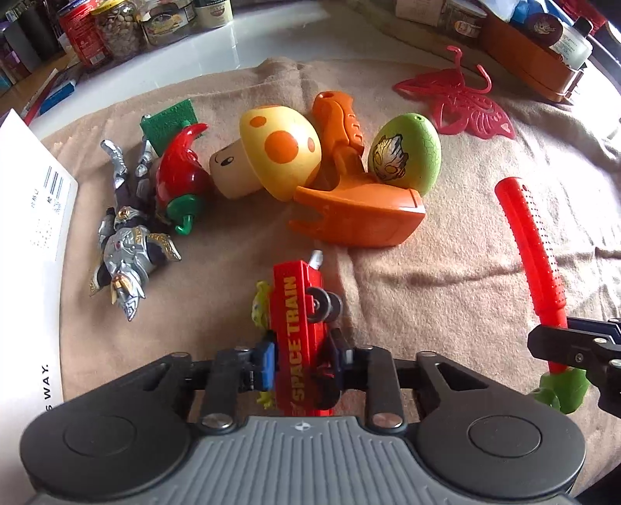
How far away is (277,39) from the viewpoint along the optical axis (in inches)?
11.34

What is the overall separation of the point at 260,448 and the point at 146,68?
44.5 cm

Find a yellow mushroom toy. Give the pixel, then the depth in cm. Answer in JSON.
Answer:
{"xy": [273, 152], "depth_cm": 14.6}

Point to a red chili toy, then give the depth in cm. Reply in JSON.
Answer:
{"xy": [178, 175], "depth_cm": 16.8}

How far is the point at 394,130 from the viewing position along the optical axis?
14.7cm

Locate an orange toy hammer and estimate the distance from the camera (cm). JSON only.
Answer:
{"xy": [356, 214], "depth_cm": 15.1}

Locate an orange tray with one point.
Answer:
[532, 57]

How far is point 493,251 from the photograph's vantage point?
18.2 cm

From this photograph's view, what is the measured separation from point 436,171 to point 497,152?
130 millimetres

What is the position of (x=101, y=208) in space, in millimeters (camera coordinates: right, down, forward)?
(-173, -52, 200)

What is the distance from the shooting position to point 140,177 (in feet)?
0.623

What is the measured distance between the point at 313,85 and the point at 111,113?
0.236m

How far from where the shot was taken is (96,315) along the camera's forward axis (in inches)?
6.67

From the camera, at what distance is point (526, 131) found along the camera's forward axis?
0.229 meters

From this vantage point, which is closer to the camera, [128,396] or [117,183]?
[128,396]

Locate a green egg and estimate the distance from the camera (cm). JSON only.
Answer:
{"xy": [406, 154], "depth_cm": 14.7}

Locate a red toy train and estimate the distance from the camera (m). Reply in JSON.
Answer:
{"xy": [300, 325], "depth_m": 0.124}

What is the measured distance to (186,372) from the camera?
83mm

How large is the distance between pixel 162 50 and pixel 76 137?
0.192 metres

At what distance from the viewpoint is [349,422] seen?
0.061m

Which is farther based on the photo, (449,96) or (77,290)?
(449,96)

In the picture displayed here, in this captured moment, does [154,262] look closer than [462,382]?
No

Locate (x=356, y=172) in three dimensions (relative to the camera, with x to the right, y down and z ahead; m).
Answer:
(0.033, -0.061, 0.174)
